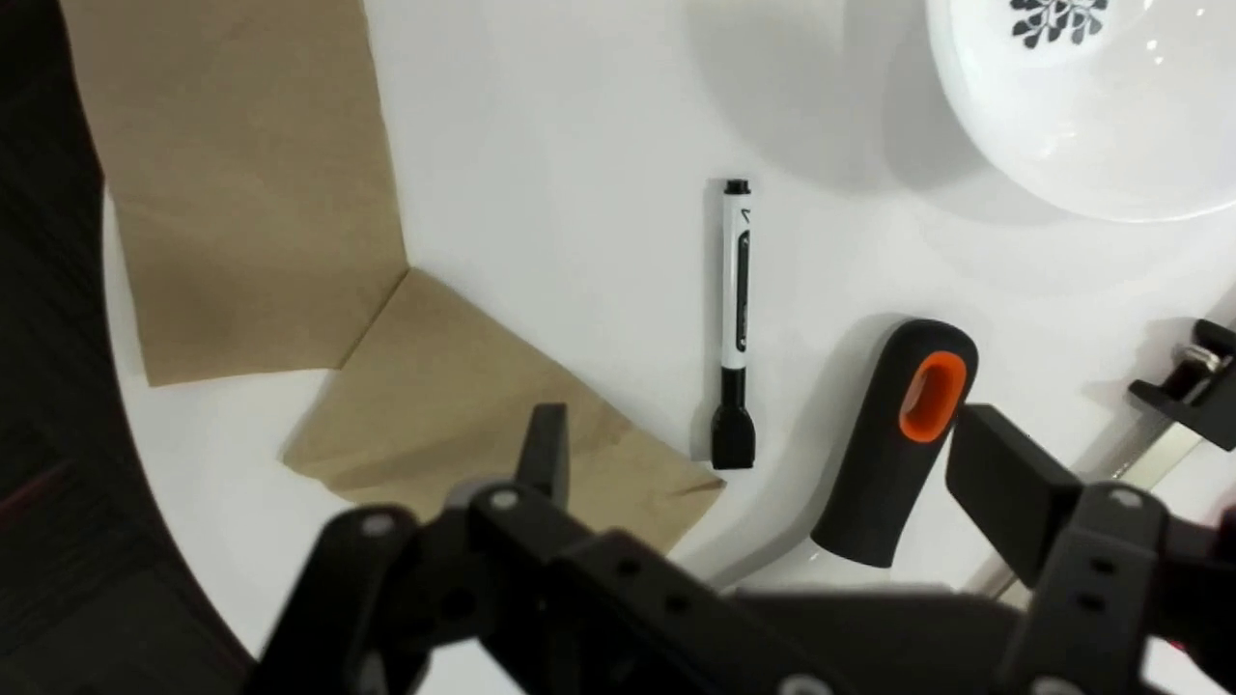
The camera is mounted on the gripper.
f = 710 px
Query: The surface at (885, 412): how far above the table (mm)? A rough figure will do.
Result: 20 mm
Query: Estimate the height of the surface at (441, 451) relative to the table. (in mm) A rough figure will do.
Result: 0 mm
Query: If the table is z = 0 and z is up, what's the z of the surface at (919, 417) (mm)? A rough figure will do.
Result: 23 mm
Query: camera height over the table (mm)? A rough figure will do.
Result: 281 mm
